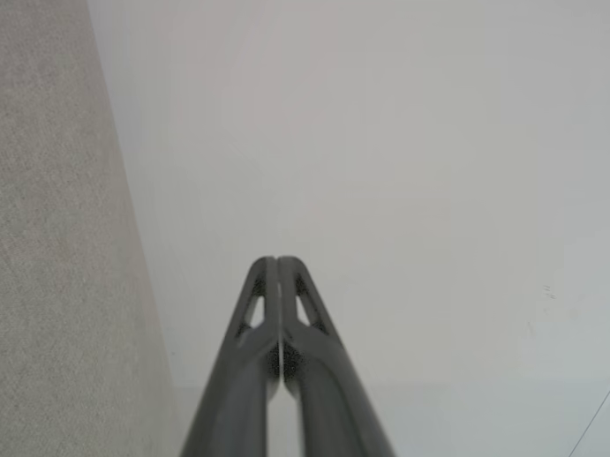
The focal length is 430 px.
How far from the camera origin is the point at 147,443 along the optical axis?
443mm

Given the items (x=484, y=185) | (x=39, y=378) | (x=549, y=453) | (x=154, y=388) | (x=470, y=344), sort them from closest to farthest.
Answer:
(x=39, y=378) < (x=154, y=388) < (x=484, y=185) < (x=470, y=344) < (x=549, y=453)

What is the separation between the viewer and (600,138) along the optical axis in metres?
0.567

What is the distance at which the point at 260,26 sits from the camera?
1.641 ft

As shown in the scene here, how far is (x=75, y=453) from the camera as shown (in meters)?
0.287

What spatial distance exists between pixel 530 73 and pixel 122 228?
1.602ft

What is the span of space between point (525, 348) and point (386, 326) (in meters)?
0.255

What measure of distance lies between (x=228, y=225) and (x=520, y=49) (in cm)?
44.5

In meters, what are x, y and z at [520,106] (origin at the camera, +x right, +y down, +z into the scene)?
(0.265, -0.151, 0.542)

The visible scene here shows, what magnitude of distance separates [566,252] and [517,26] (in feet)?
1.166

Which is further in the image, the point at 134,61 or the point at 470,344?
the point at 470,344

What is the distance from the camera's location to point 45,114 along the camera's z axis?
256 millimetres

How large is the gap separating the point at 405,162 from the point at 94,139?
400 millimetres

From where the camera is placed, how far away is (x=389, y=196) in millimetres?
624

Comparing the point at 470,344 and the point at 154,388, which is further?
the point at 470,344

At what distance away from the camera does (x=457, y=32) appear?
1.624ft

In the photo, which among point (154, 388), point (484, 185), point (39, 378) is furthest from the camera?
point (484, 185)

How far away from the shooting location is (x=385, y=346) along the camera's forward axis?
800 millimetres

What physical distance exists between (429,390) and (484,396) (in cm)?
11.5

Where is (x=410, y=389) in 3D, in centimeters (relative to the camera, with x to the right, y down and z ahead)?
(20.0, 31.0, 87.0)

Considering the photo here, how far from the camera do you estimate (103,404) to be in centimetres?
33.1

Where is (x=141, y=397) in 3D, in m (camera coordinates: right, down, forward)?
(-0.159, 0.165, 0.424)

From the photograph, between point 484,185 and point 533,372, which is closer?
point 484,185
